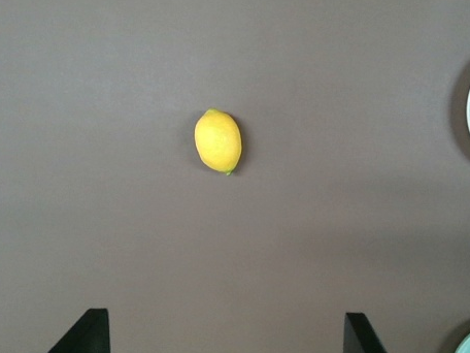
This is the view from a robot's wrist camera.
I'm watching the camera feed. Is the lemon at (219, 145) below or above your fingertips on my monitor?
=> above
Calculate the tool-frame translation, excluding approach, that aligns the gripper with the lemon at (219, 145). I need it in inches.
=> left: 1.4 in; up: 3.0 in
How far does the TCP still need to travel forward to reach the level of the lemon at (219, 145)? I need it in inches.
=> 15.1 in
